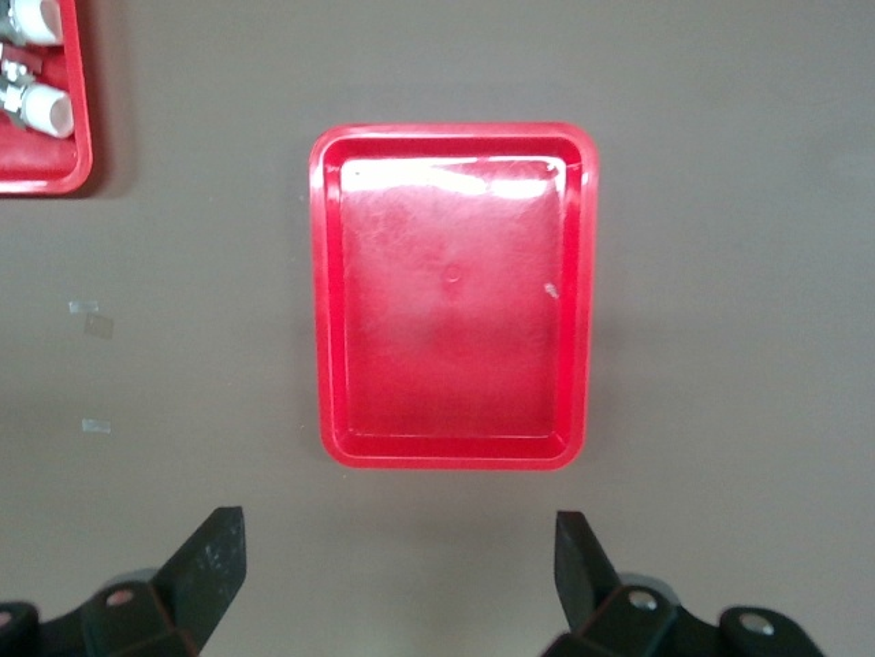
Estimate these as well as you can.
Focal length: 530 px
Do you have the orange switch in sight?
no
